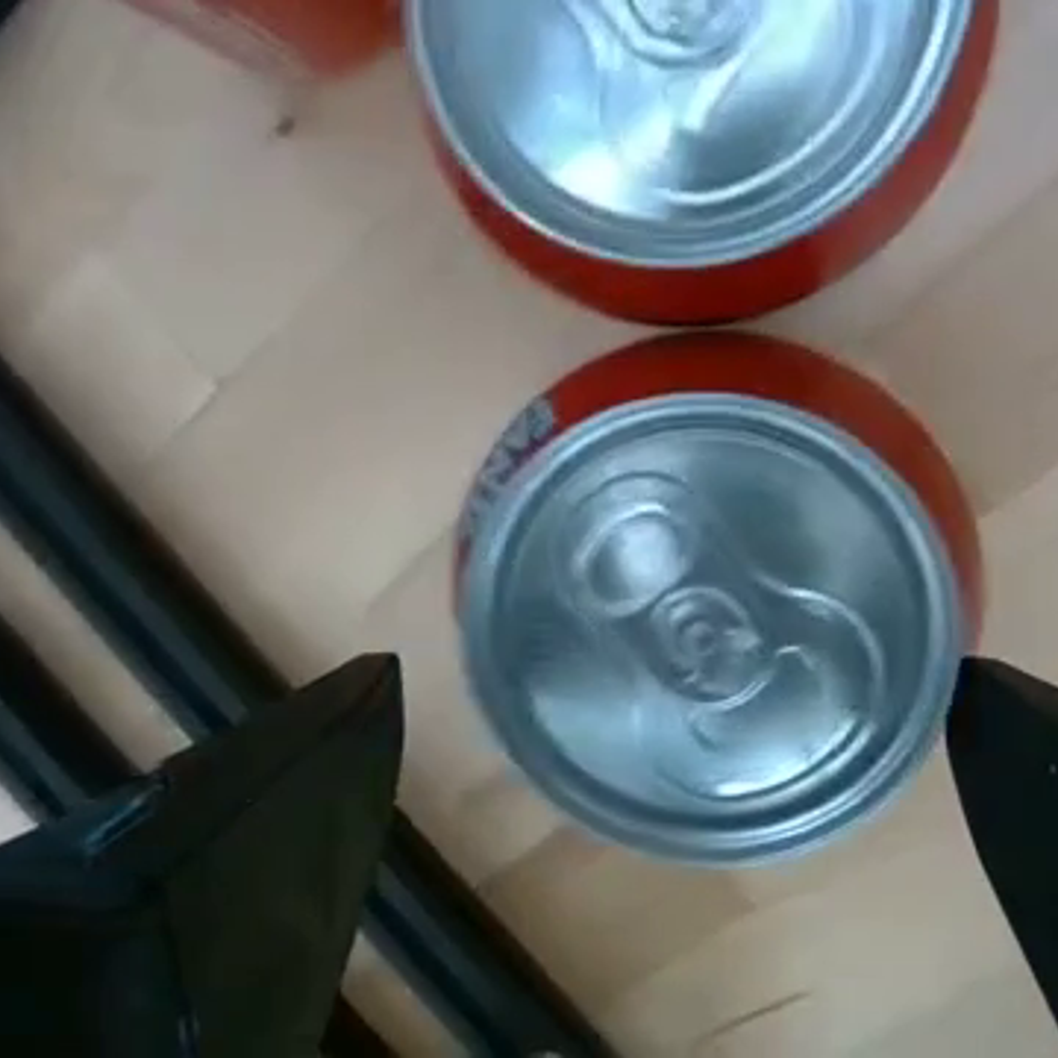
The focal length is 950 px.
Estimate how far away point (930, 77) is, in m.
0.092
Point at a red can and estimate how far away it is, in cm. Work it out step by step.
Location: (700, 145)
Opposite edges: (442, 161), (950, 161)
Apparent size = 950 − 442 = 508 px
Real size ≈ 5.6 cm
Distance from the camera = focal length × real size / apparent size = 950 × 5.6 / 508 = 10.5 cm
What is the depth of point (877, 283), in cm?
20.9
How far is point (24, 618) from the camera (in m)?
0.261
